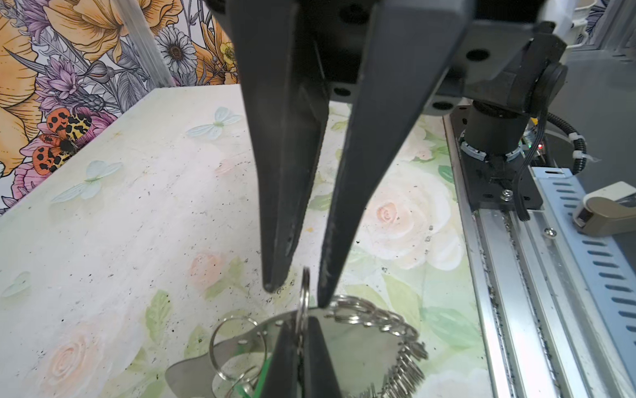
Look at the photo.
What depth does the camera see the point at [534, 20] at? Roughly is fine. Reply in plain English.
The range from the camera to the point at [534, 20] is 8 centimetres.
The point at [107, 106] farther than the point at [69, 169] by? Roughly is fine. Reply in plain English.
The difference in camera distance, the point at [107, 106] minus the point at [69, 169], is 14 centimetres.
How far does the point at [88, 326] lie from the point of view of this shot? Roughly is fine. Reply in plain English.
The point at [88, 326] is at a depth of 30 centimetres.
